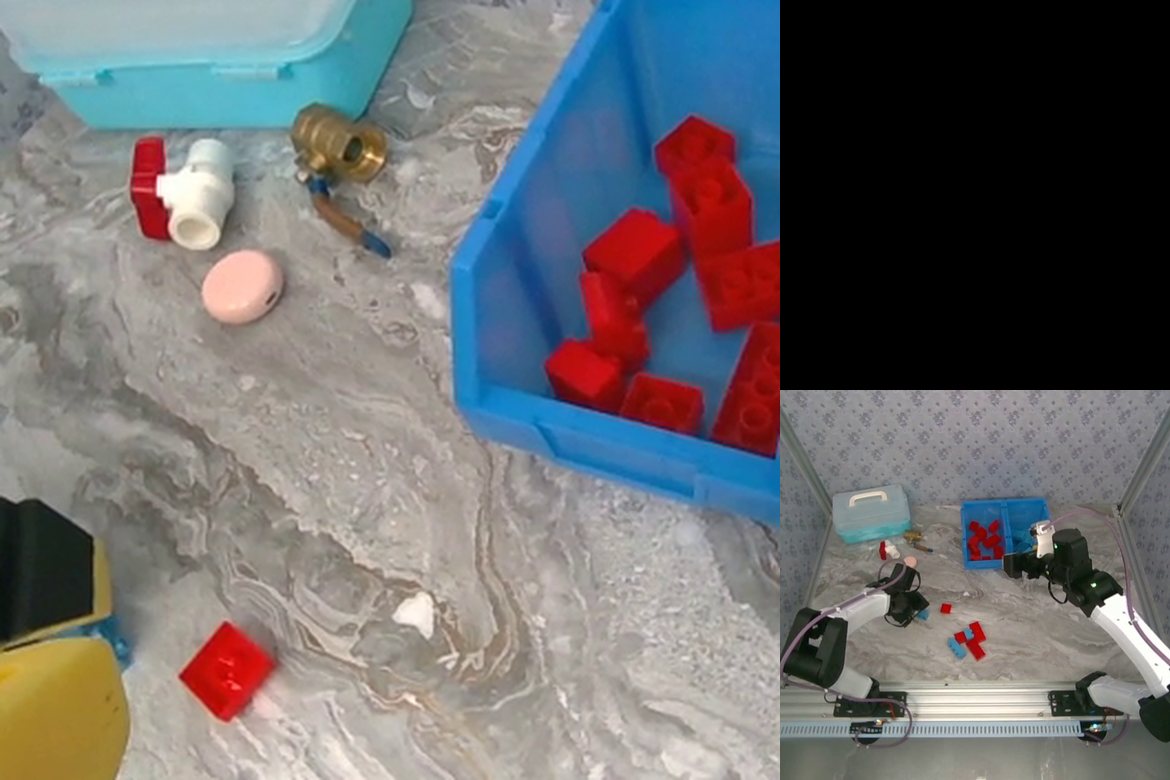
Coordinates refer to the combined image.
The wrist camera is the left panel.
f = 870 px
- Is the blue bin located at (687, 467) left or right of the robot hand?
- Right
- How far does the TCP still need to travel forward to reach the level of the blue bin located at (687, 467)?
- 0.218 meters
